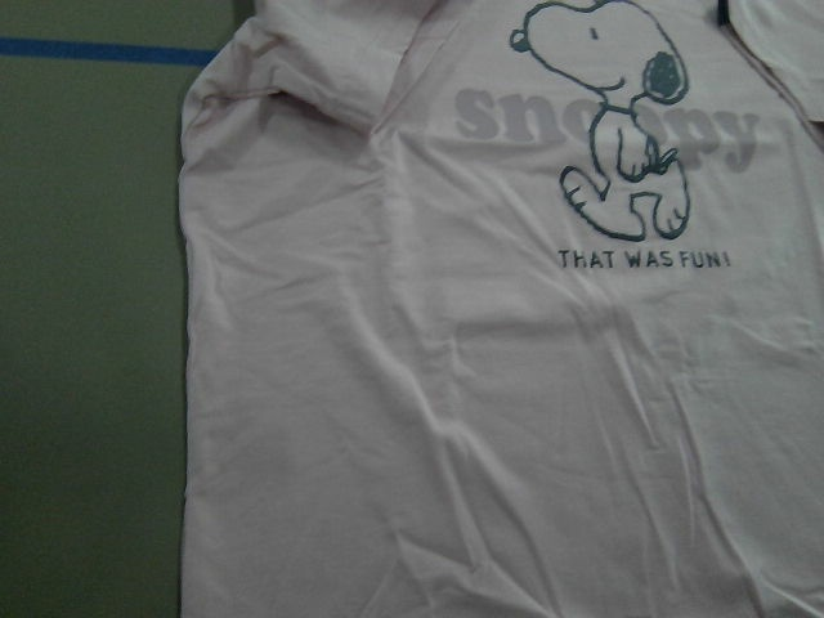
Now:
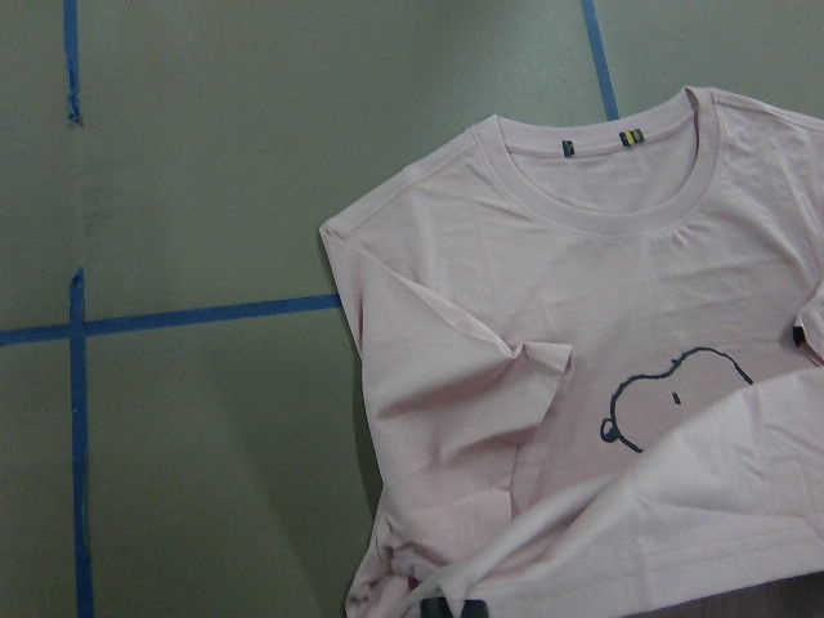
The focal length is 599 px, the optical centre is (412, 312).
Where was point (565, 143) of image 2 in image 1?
out of view
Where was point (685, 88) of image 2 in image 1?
out of view
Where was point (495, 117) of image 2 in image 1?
out of view
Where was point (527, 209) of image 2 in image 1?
out of view
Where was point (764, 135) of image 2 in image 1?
out of view
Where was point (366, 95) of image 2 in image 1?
out of view
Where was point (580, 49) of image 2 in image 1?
out of view
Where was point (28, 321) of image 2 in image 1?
out of view
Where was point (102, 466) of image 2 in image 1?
out of view
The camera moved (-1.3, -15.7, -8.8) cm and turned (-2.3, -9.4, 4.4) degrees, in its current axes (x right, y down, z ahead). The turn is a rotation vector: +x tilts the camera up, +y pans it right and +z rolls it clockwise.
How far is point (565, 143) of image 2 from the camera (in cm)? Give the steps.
Same point in image 1: out of view, so can't triangulate
Estimated depth ≈ 44.9 cm
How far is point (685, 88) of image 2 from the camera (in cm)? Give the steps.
Same point in image 1: out of view, so can't triangulate
Estimated depth ≈ 46.6 cm
